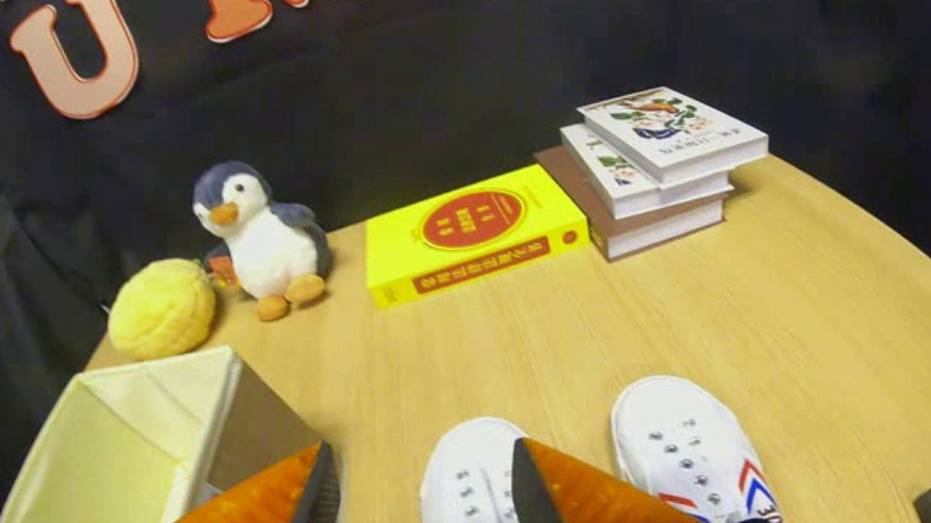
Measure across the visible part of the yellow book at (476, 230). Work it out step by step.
Actual size ≈ 26.3 cm
Edge pixels: (366, 267), (570, 200)
Size in the image = √((570 - 366)² + (267 - 200)²) = 215 px
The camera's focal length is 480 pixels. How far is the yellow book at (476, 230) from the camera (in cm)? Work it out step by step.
Distance = focal length × actual size / size in the image = 480 × 26.3 / 215 = 58.7 cm
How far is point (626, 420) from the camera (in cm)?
28.0
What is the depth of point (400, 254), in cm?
56.7
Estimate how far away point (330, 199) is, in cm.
84.6
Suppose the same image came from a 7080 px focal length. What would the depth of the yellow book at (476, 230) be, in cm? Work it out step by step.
Distance = focal length × actual size / size in the image = 7080 × 26.3 / 215 = 866.1 cm
